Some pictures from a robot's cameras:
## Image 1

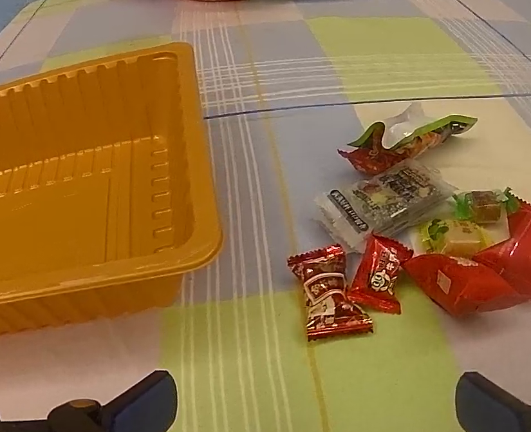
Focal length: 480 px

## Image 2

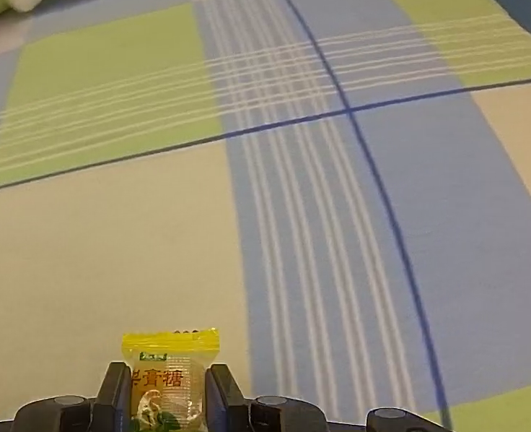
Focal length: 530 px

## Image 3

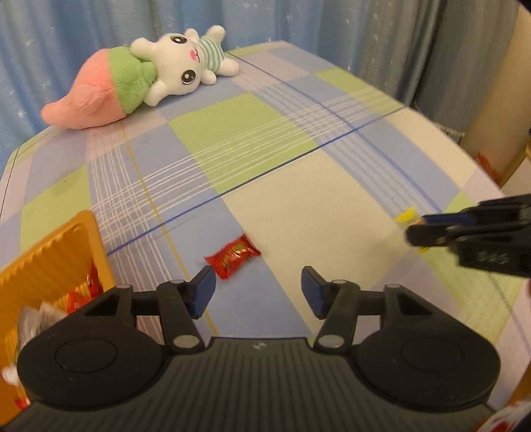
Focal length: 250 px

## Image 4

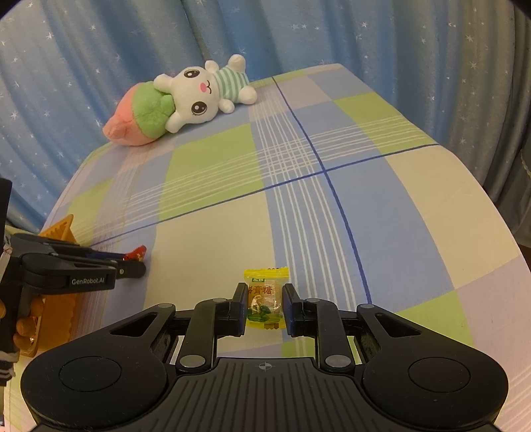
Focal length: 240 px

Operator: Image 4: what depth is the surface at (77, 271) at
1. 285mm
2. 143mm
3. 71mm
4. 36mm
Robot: 2. 143mm
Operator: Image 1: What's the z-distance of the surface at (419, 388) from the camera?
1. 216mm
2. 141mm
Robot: 1. 216mm
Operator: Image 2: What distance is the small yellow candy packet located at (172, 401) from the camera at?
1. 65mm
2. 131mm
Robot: 2. 131mm
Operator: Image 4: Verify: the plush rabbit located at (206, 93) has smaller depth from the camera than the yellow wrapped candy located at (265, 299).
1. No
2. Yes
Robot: 1. No
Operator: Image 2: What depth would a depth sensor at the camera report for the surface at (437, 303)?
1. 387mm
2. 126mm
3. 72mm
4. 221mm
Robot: 4. 221mm
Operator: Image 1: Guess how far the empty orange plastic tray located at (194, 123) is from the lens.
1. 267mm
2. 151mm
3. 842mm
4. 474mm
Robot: 1. 267mm
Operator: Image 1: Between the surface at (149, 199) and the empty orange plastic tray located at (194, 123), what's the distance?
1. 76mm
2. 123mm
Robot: 1. 76mm
